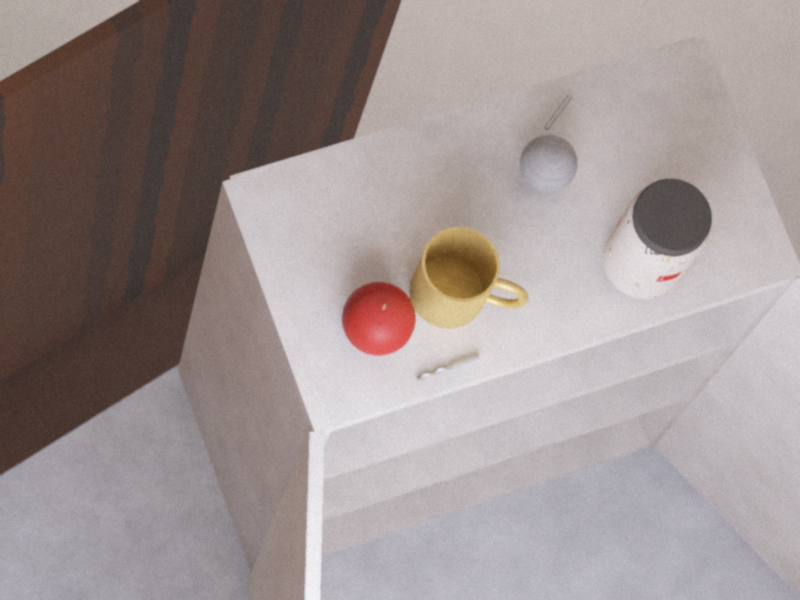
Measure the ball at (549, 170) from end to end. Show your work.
True span ≈ 5.5 cm
Endpoints: (549, 135), (549, 192)
Apparent span = 192 - 135 = 57 px
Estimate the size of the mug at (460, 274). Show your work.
True span ≈ 9.4 cm
Endpoints: (409, 291), (499, 263)
Apparent span = √((499 - 409)² + (291 - 263)²) = 94 px
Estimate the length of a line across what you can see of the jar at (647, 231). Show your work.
True span ≈ 7.8 cm
Endpoints: (623, 215), (692, 261)
Apparent span = √((692 - 623)² + (261 - 215)²) = 83 px
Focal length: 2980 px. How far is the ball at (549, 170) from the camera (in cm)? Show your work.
Distance = focal length × true span / apparent span = 2980 × 5.5 / 57 = 287.5 cm
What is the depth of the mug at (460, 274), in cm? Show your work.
Distance = focal length × true span / apparent span = 2980 × 9.4 / 94 = 298.0 cm
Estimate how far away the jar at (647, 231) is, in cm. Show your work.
Distance = focal length × true span / apparent span = 2980 × 7.8 / 83 = 280.0 cm
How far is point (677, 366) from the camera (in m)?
3.35
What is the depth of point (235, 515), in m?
3.42
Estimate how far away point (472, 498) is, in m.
3.49
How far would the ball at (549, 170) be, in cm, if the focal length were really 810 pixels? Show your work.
Distance = focal length × true span / apparent span = 810 × 5.5 / 57 = 78.2 cm
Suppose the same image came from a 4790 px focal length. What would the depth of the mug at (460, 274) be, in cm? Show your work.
Distance = focal length × true span / apparent span = 4790 × 9.4 / 94 = 479.0 cm
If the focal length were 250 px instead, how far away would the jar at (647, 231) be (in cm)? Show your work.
Distance = focal length × true span / apparent span = 250 × 7.8 / 83 = 23.5 cm
